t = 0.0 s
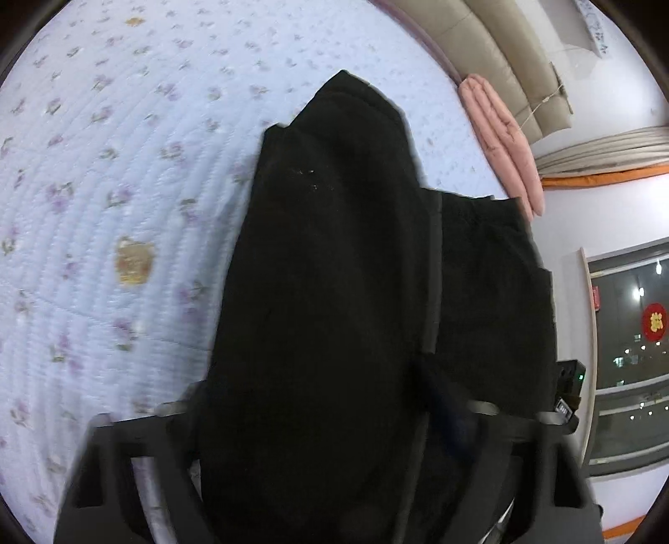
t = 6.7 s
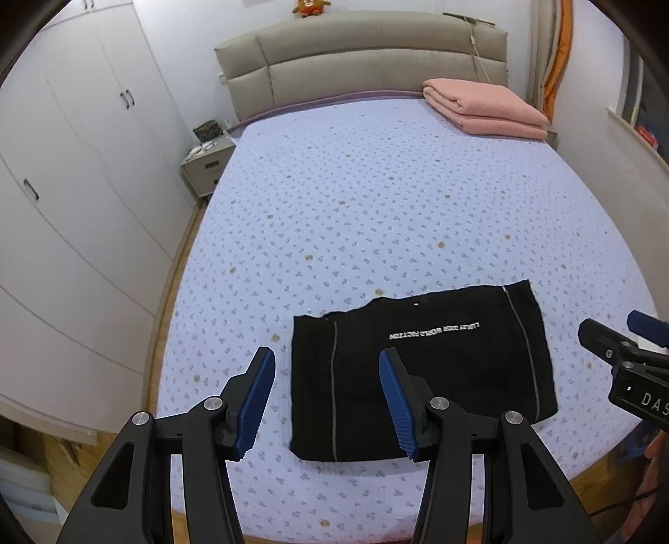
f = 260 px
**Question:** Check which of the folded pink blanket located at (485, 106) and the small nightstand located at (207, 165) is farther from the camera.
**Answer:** the small nightstand

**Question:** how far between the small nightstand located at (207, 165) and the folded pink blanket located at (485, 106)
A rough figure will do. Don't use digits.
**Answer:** sixty inches

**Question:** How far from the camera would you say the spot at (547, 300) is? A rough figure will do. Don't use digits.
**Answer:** sixteen inches

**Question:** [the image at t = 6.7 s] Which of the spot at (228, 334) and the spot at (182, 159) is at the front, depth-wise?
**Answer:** the spot at (228, 334)

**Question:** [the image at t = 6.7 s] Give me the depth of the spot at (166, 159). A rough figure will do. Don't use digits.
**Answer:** forty-seven inches

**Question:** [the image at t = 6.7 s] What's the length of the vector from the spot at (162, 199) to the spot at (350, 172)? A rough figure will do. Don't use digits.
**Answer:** forty-four inches

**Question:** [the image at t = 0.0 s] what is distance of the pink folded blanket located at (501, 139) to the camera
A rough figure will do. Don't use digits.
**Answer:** twenty-three inches

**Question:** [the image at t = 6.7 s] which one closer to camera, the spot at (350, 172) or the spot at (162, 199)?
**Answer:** the spot at (350, 172)

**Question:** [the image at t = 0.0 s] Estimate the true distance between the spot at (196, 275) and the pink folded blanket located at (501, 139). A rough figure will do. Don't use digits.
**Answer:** thirty-five inches

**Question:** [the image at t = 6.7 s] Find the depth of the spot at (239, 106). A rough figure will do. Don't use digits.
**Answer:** forty-five inches

